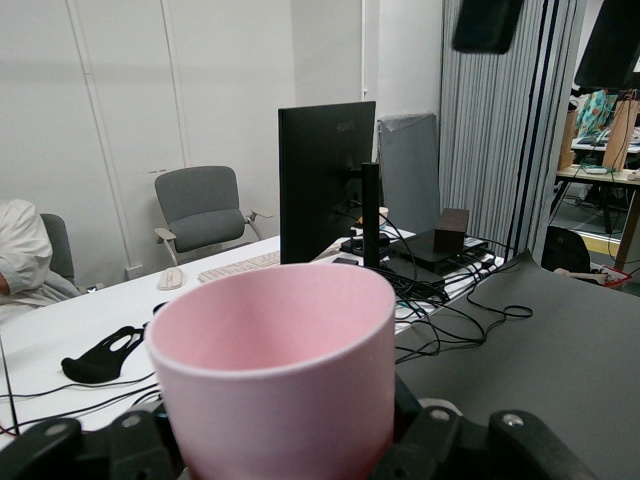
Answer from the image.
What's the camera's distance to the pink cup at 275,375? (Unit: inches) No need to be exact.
3 inches.
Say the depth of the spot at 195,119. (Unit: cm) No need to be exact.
219 centimetres.
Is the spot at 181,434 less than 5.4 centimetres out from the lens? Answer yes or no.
No.
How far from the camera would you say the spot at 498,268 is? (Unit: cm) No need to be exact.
109 centimetres.
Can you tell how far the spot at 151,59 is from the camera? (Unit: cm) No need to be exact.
196 centimetres.
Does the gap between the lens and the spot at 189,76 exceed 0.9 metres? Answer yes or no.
Yes.
